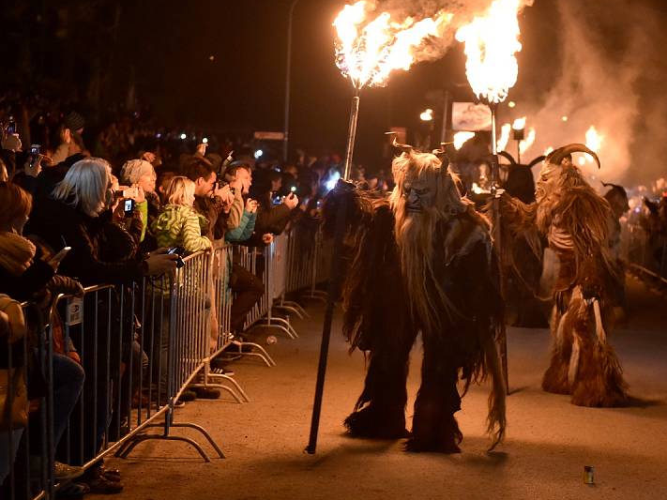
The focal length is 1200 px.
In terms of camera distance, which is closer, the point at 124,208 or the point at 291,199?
the point at 124,208

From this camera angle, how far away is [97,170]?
730 cm

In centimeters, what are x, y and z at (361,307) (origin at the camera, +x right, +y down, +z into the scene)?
(20, 41, 860)

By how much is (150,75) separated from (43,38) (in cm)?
544

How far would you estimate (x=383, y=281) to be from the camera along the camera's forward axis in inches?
335

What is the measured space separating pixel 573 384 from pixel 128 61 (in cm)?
3652

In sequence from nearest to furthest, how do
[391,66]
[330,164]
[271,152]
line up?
[391,66], [330,164], [271,152]

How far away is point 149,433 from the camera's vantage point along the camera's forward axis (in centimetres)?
872

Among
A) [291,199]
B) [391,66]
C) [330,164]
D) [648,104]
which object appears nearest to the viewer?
[391,66]

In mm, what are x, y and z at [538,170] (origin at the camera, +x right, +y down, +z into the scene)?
(7104, -2770, 41671)

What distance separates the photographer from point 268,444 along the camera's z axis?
8.58 m

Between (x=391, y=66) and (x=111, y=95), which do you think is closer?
(x=391, y=66)

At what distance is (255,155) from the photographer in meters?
24.0

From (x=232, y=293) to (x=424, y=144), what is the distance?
23178 mm

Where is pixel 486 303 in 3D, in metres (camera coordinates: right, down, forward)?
(1.07, 0.38, 8.43)

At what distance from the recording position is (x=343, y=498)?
279 inches

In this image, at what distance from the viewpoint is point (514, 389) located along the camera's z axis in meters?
11.3

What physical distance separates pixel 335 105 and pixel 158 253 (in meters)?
53.0

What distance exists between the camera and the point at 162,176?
1149 cm

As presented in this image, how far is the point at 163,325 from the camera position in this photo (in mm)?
8869

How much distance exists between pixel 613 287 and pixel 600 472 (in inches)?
134

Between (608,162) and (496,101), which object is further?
(608,162)

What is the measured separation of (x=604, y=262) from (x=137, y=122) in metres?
14.6
